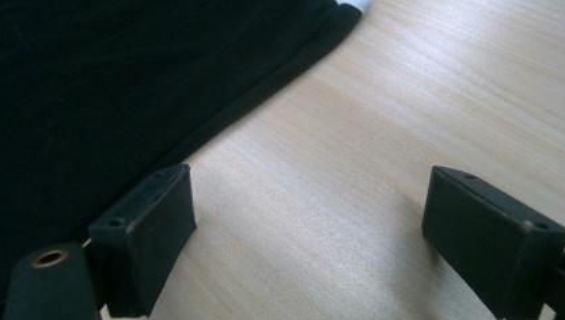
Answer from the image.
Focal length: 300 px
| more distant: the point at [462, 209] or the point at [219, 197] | The point at [219, 197] |
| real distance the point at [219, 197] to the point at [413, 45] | 5 inches |
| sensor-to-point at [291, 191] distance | 4 inches |
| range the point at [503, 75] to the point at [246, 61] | 5 inches |
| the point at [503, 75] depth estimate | 6 inches |
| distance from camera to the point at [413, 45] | 6 inches |
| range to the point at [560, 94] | 5 inches |
